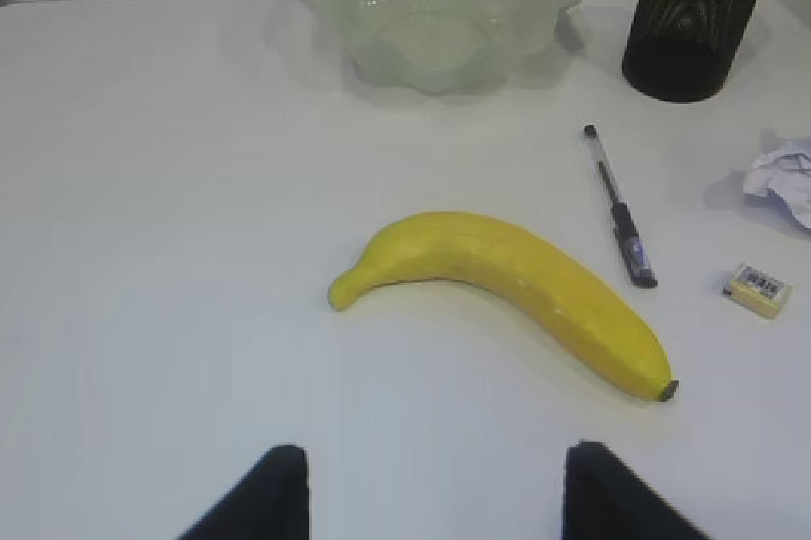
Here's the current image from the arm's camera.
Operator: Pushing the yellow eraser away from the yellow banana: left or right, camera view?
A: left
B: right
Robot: B
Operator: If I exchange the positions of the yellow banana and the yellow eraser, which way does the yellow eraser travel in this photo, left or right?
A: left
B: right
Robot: A
